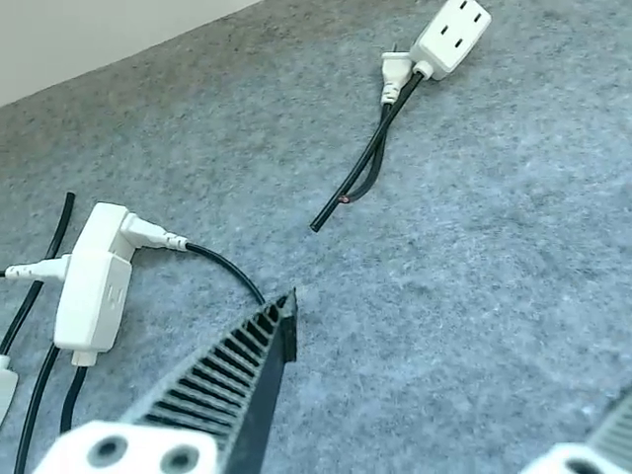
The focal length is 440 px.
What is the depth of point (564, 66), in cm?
26.7
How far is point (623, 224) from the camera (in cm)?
20.6
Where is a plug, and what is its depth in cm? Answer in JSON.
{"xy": [461, 20], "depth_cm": 27.5}
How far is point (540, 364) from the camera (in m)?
0.185
